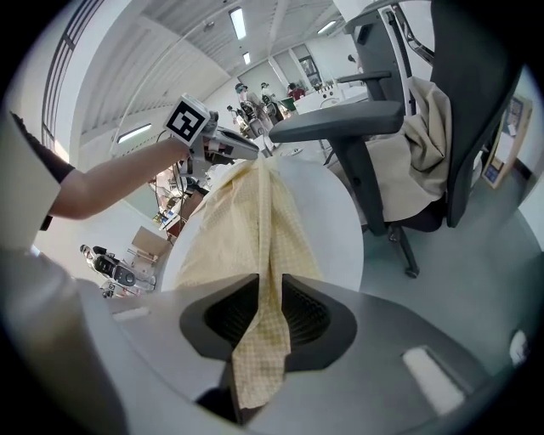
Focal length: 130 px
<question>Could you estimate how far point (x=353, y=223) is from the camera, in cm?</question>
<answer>13 centimetres.</answer>
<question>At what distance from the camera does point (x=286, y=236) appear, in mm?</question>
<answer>153 millimetres.</answer>
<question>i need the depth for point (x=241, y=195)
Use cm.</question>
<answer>25 centimetres.</answer>
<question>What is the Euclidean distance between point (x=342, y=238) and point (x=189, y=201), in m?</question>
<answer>2.20 metres.</answer>
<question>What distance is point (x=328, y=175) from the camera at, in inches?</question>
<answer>8 inches.</answer>
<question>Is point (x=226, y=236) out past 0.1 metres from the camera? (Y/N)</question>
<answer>Y.</answer>
